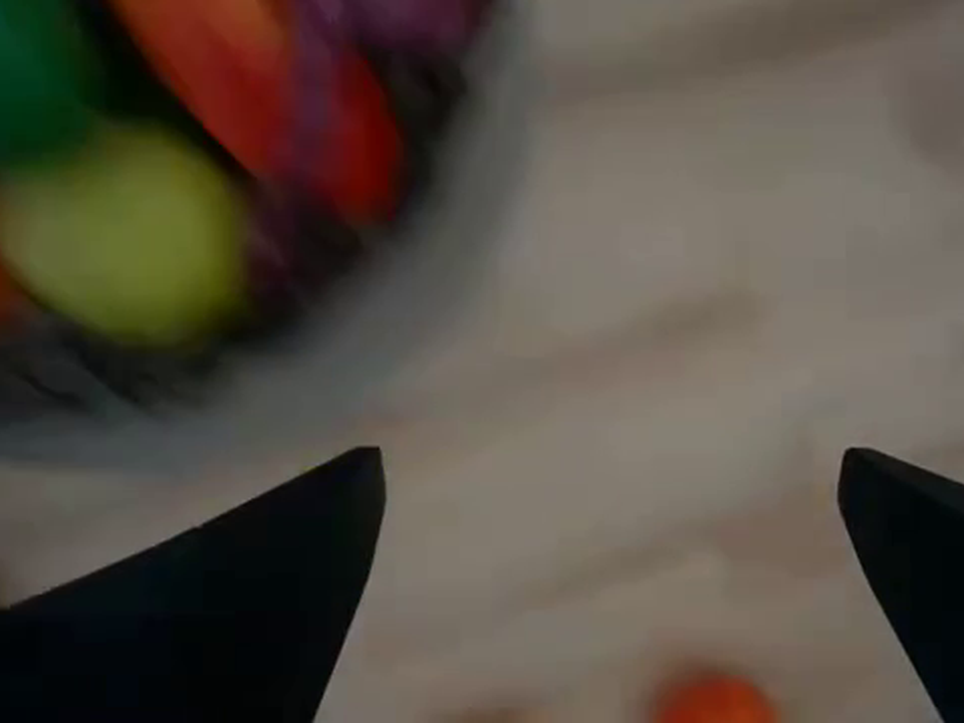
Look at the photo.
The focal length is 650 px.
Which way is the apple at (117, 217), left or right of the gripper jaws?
Left.

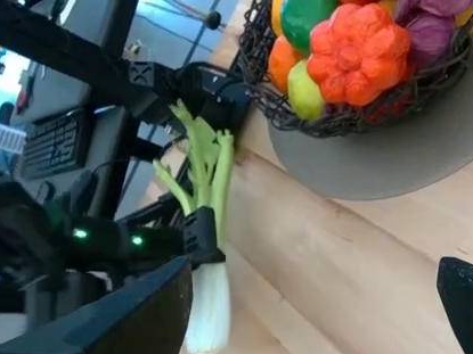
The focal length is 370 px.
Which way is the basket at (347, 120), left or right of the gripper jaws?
Right.

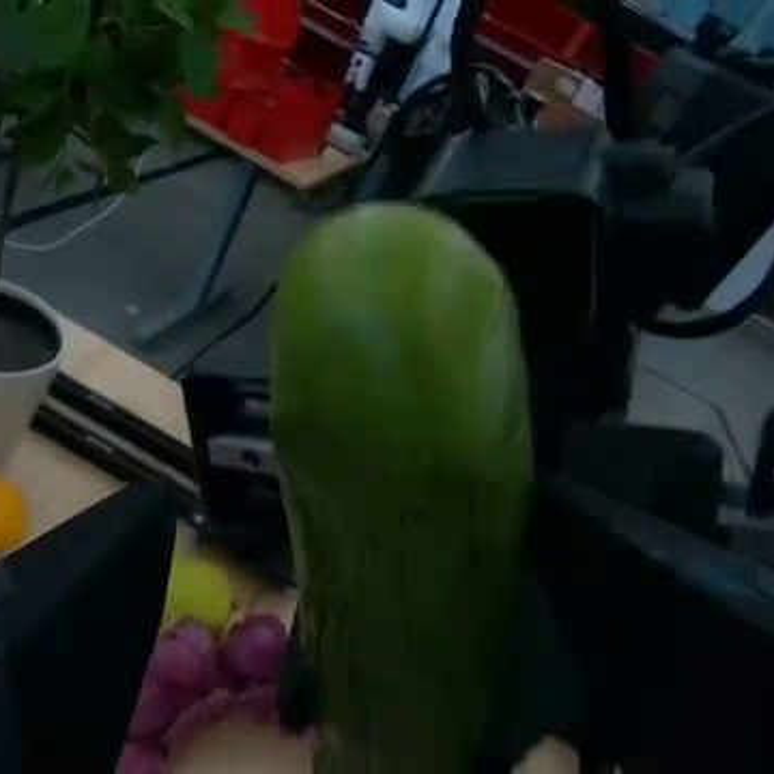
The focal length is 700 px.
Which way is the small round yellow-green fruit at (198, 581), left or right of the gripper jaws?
Left.

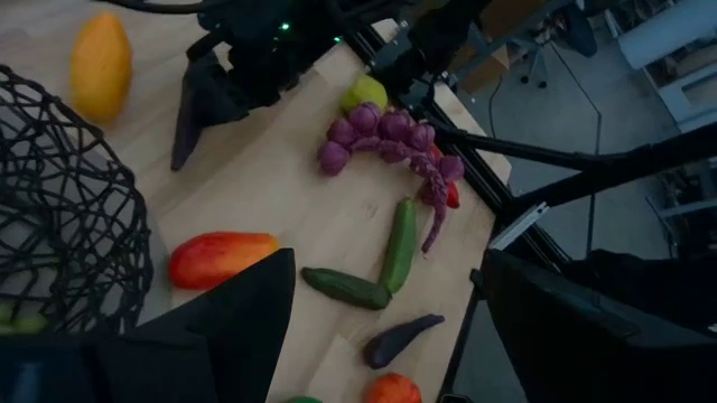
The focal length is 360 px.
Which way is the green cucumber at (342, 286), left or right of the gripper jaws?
Left.

